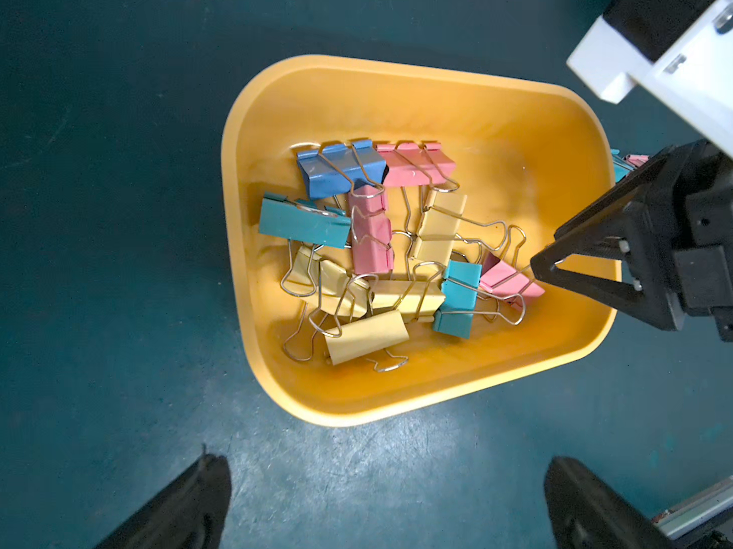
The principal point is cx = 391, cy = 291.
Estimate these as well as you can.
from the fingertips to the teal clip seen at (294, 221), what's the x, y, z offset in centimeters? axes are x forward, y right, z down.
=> (9.5, -5.3, -8.5)
